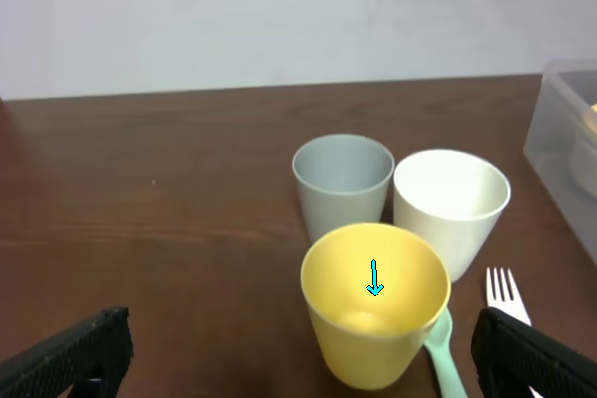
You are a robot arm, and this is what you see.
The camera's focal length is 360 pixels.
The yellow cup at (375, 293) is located 16.4 centimetres from the end effector's fingertips.
